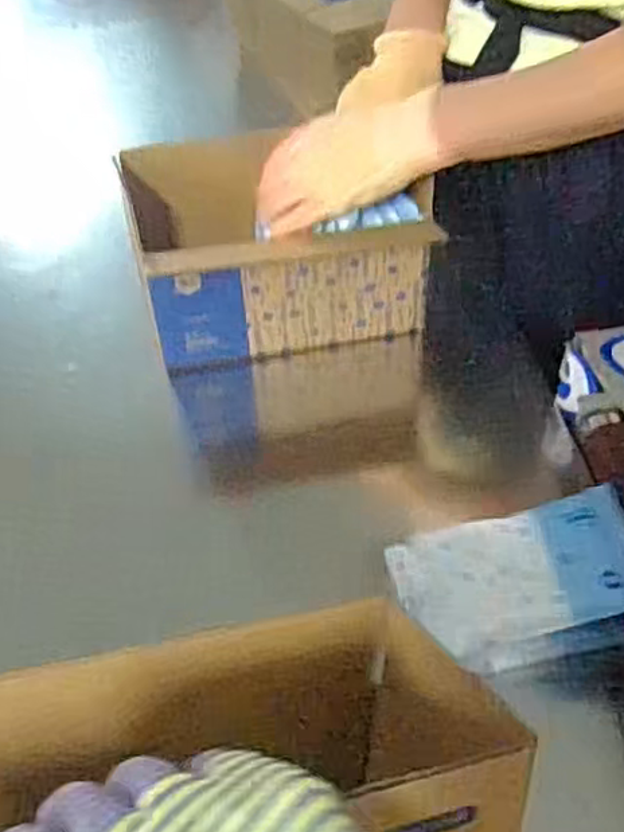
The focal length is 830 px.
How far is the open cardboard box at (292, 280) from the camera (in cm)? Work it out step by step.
Endpoints: (139, 269), (435, 221)
True span ≈ 26.5 cm
Apparent span = √((435 - 139)² + (269 - 221)²) = 300 px
Distance = focal length · true span / apparent span = 830 · 26.5 / 300 = 73.3 cm
